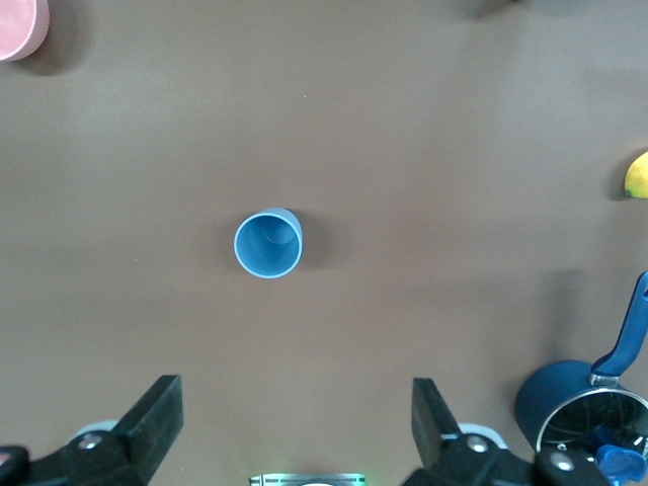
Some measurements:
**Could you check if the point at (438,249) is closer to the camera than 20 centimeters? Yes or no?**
No.

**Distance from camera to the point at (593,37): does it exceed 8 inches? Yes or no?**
Yes.

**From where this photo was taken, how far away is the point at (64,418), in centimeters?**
64.0 centimeters.

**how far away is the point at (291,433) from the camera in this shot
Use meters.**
0.641 meters.

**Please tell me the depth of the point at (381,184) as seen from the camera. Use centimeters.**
53.6 centimeters.

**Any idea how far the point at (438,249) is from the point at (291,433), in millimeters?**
384 millimeters.

